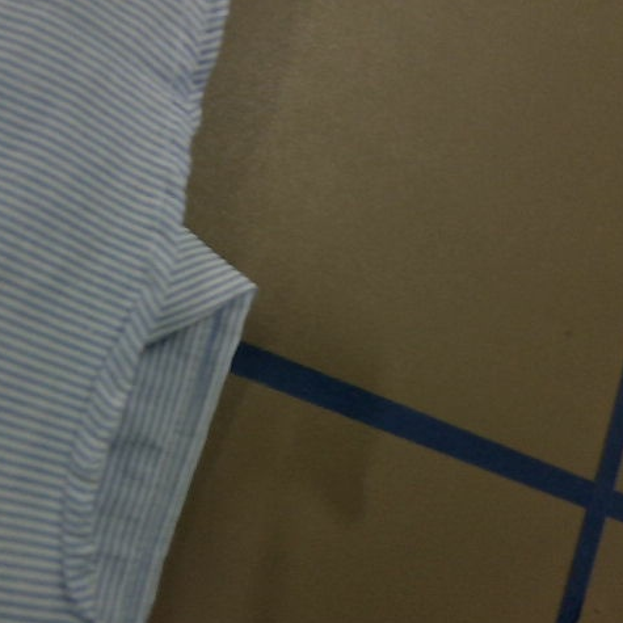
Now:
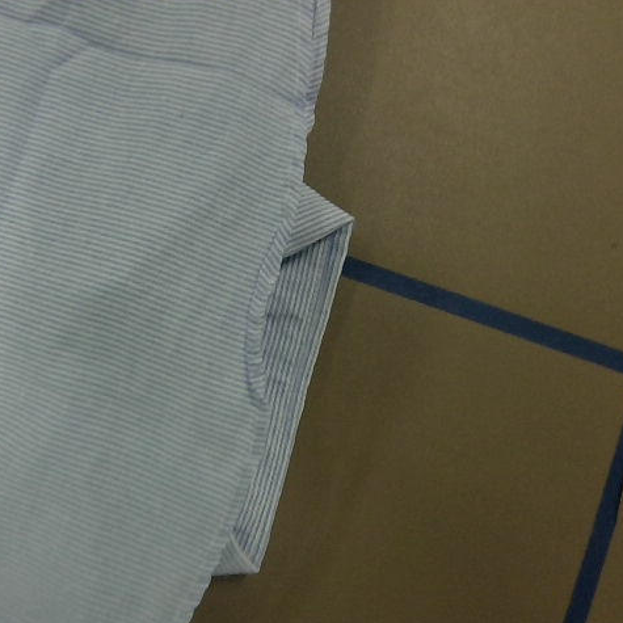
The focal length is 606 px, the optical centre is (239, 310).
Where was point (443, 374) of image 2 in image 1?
[361, 518]
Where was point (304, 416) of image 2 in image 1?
[155, 602]
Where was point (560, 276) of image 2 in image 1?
[506, 373]
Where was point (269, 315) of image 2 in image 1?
[110, 446]
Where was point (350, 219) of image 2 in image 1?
[250, 287]
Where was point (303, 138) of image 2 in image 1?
[184, 147]
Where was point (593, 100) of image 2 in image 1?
[548, 141]
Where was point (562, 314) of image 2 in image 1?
[507, 425]
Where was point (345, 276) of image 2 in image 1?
[233, 372]
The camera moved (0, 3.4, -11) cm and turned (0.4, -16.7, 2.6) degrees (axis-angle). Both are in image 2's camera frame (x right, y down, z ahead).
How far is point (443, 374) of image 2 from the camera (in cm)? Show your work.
In image 1: (361, 518)
Lens distortion: small
Corrected for the turn = (361, 518) rotated by (-0.4, 16.7, -2.6) degrees = (574, 536)
Disparity in y = 536 - 374 = 162 px
Pixels from centre = 536 - 310 = 226 px
Depth = (focal length × move down - pixels from centre × move ahead) / disparity = (606 × 3.4 - 226 × (-11)) / 162 = (2060.4 - (-2486)) / 162 = 4546.4 / 162 = 28.1 cm
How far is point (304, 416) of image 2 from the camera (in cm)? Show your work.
In image 1: (155, 602)
Lens distortion: small
Corrected for the turn = (155, 602) rotated by (-0.4, 16.7, -2.6) degrees = (347, 608)
Disparity in y = 608 - 416 = 192 px
Pixels from centre = 608 - 310 = 298 px
Depth = (focal length × move down - pixels from centre × move ahead) / disparity = (606 × 3.4 - 298 × (-11)) / 192 = (2060.4 - (-3278)) / 192 = 5338.4 / 192 = 27.8 cm
